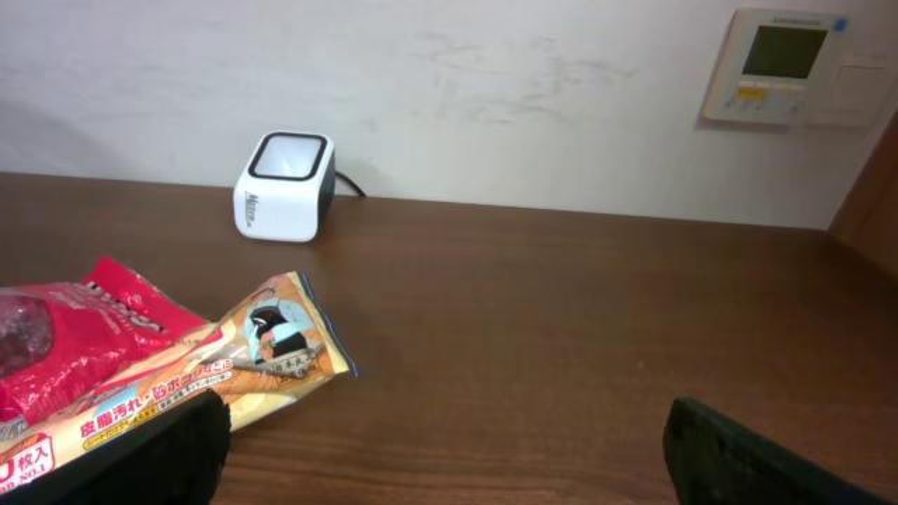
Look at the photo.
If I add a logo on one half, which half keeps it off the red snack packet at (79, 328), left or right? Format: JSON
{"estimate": "right"}
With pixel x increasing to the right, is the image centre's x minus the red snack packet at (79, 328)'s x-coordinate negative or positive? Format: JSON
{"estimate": "positive"}
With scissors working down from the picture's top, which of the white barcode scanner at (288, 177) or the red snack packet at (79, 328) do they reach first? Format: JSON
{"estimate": "the white barcode scanner"}
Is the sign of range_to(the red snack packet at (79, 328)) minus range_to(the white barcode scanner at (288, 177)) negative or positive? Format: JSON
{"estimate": "negative"}
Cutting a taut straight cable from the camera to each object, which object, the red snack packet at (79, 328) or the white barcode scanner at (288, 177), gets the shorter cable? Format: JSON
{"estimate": "the red snack packet"}
